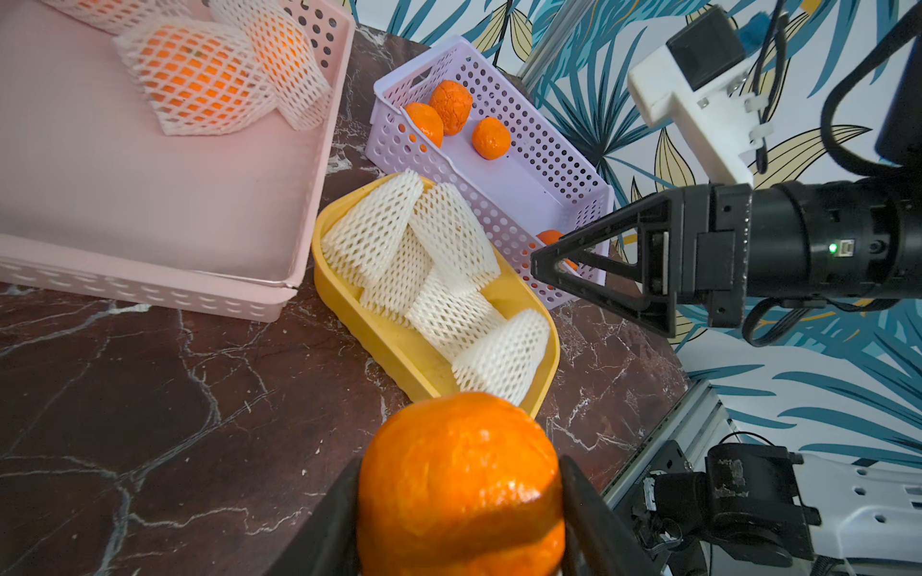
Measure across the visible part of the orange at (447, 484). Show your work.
Real size ≈ 4.8 cm
Edge pixels: (358, 484), (560, 484)
Apparent size = 560 - 358 = 202 px
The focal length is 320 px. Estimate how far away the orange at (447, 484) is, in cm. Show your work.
Distance = focal length * real size / apparent size = 320 * 4.8 / 202 = 7.6 cm
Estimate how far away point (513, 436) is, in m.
0.078
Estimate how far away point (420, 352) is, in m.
0.318
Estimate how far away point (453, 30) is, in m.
0.624
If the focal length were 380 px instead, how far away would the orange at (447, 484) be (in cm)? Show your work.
Distance = focal length * real size / apparent size = 380 * 4.8 / 202 = 9.0 cm
